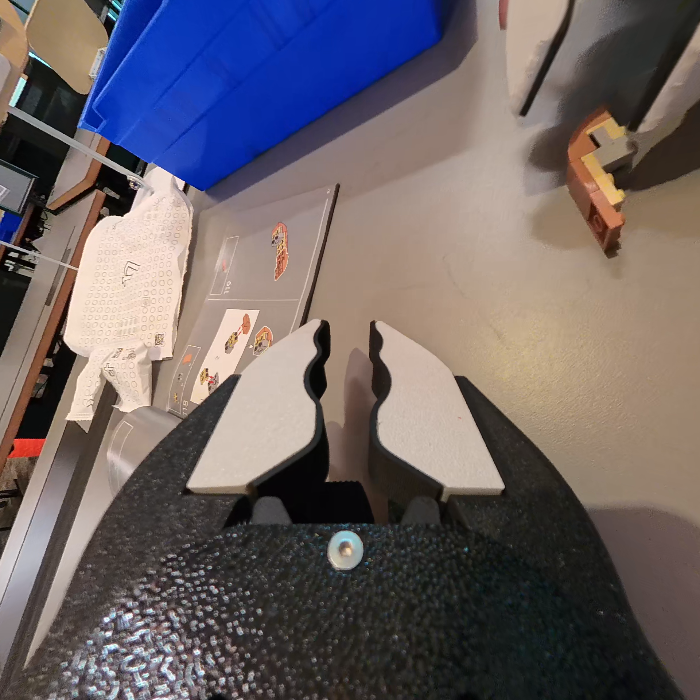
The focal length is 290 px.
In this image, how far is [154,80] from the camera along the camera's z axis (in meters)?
0.21

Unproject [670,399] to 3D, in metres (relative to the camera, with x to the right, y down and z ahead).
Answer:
(0.101, 0.016, 0.092)

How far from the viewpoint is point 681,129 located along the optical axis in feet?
0.35

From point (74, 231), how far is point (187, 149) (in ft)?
5.00

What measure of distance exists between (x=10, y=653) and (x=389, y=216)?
0.57 m

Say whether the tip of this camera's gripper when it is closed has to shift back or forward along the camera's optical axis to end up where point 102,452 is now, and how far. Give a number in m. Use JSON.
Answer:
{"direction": "forward", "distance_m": 0.164}

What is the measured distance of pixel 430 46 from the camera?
0.18 meters

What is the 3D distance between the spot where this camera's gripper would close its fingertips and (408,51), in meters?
0.19

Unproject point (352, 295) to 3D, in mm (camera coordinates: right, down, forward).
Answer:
(1, -32, 174)

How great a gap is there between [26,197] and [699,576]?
2.52 metres

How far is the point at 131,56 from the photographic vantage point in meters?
0.19

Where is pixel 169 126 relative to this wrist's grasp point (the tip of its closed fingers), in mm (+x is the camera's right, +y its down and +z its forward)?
(-150, -175, 102)

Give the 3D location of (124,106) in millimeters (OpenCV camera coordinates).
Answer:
(-175, -189, 228)

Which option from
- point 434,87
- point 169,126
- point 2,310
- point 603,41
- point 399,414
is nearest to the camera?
point 399,414

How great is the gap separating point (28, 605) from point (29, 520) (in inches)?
4.11

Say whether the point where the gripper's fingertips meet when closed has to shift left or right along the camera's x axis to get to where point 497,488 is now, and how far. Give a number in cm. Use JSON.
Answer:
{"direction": "right", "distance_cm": 3.2}

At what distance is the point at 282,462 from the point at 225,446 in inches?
0.60

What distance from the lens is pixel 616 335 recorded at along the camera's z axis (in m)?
0.10

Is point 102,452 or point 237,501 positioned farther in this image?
point 102,452

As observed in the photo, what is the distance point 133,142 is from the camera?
0.26 meters

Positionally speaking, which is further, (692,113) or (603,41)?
(603,41)

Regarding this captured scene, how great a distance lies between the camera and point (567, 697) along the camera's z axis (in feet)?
0.12

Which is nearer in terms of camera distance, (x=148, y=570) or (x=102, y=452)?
(x=148, y=570)

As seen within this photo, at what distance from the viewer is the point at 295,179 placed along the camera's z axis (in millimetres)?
235

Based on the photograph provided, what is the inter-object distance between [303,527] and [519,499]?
4.4 cm

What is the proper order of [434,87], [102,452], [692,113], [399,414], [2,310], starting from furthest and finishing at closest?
[2,310], [102,452], [434,87], [692,113], [399,414]

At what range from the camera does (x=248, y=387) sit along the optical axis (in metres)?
0.09
